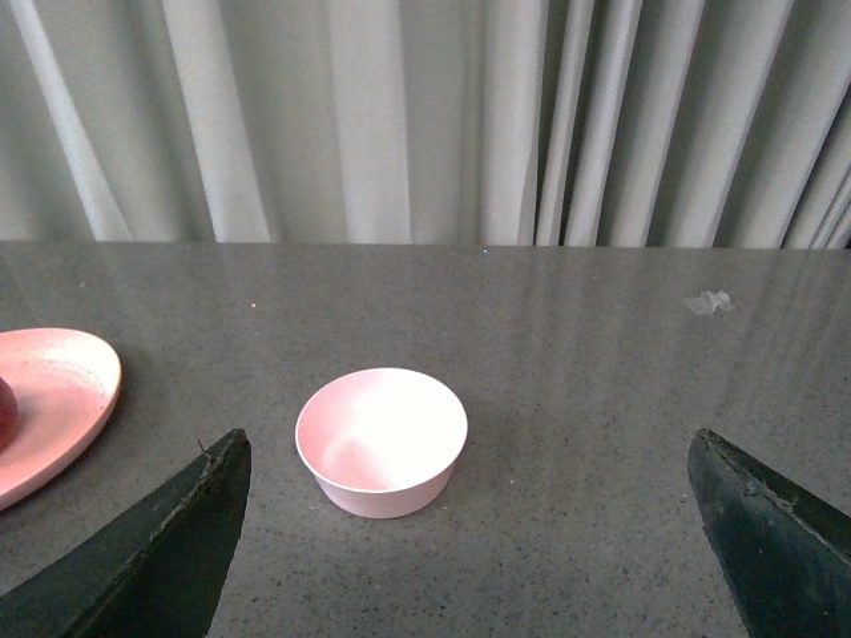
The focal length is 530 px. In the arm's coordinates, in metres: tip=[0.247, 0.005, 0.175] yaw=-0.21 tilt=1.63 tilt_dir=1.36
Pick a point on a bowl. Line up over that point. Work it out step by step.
Bowl: pixel (382, 445)
Going straight down, the gripper lands: below the image
Error right in the image ≈ -0.047 m
Error up in the image ≈ 0.244 m
Image right, in the arm's axes = (cos(yaw), sin(yaw)) = (cos(-0.21), sin(-0.21)) = (0.978, -0.208)
Image up, in the arm's axes = (-sin(yaw), cos(yaw)) = (0.208, 0.978)
Move = error right · image right + error up · image up = -0.047 · (0.978, -0.208) + 0.244 · (0.208, 0.978) = (0.005, 0.248) m
Target = tip + move = (0.247, 0.005) + (0.005, 0.248) = (0.252, 0.253) m
Length of the move = √(0.005² + 0.248²) = 0.248 m
Lined up before moving (within 0.02 m)? 0.248 ≥ 0.02, so no
